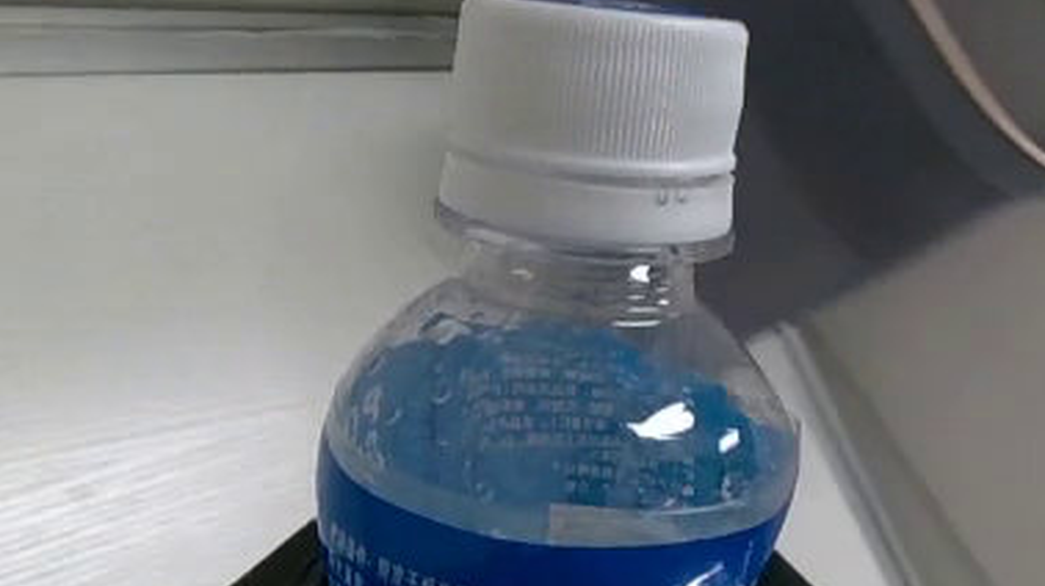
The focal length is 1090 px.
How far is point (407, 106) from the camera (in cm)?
67.3
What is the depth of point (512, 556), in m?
0.101
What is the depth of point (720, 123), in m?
0.112
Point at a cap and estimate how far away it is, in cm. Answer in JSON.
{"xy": [592, 106], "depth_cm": 10.6}
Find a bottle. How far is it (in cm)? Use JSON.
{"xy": [562, 462], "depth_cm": 10.4}
